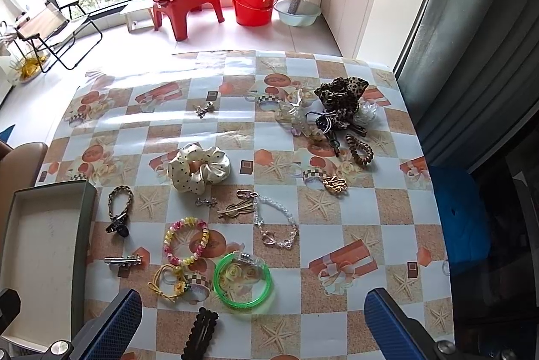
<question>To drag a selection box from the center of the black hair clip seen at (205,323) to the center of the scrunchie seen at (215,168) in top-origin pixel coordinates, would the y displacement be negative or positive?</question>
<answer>negative</answer>
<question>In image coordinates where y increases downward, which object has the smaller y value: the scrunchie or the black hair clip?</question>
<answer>the scrunchie</answer>
